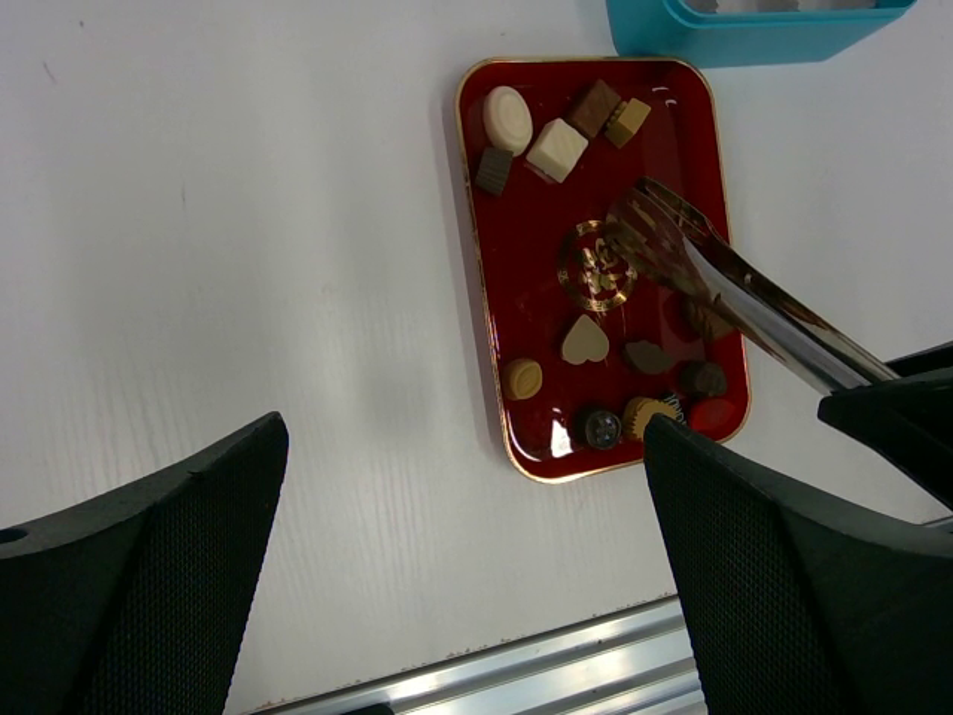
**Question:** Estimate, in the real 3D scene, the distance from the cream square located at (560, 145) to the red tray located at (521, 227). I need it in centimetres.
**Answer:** About 5.1 cm.

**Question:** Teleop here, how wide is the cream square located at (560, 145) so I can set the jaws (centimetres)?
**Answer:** Around 2.6 cm across.

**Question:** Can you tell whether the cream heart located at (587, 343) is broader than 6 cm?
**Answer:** Nope

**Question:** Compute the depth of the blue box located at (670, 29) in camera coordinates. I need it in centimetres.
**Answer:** I'd estimate 32.8 cm.

